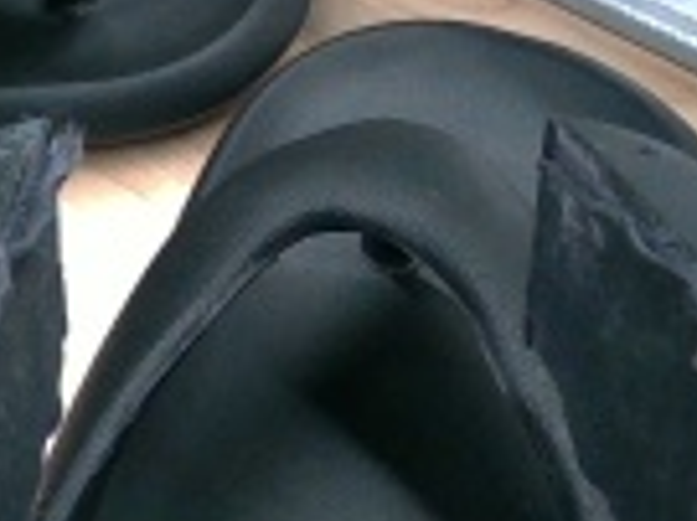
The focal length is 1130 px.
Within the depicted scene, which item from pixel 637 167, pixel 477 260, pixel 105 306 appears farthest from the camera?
pixel 105 306

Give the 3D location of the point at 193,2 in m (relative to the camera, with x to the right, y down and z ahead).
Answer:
(-0.036, -0.060, 0.254)

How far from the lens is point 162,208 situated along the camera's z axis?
24.1 centimetres

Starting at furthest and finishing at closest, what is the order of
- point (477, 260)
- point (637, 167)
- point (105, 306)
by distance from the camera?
point (105, 306), point (477, 260), point (637, 167)

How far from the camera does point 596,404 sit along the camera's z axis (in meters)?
0.099

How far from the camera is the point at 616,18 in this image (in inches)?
10.45

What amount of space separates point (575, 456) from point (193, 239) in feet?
0.248

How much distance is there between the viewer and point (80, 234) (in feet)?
0.777

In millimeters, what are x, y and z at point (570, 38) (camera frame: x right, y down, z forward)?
(51, -52, 266)

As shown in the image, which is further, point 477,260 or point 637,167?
point 477,260

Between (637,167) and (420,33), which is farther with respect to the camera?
(420,33)

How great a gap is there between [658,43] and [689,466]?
0.194m

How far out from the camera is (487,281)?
144 mm

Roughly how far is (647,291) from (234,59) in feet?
0.569

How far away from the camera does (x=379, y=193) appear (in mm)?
167

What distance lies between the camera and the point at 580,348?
4.01 inches

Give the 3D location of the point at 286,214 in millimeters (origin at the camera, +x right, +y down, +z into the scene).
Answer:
(-9, -7, 165)

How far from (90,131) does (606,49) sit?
120 mm

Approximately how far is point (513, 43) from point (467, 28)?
0.010 metres

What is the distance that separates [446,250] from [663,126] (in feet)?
0.301

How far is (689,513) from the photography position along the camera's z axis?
0.084 meters

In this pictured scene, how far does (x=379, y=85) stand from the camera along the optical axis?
226mm
